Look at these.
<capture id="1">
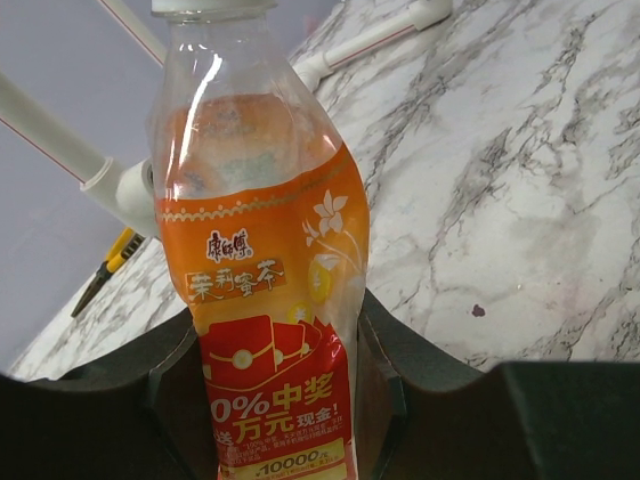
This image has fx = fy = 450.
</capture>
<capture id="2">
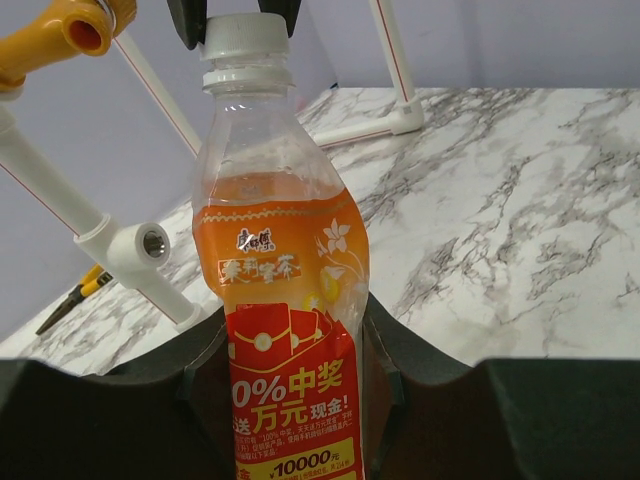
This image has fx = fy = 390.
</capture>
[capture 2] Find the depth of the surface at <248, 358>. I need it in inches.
Roughly 3.9 inches.

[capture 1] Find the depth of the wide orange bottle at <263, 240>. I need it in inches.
Roughly 4.0 inches.

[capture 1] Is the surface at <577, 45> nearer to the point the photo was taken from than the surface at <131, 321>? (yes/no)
Yes.

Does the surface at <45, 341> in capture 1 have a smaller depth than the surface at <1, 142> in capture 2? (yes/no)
No.

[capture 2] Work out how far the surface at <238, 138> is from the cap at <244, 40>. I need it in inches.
Roughly 1.2 inches.

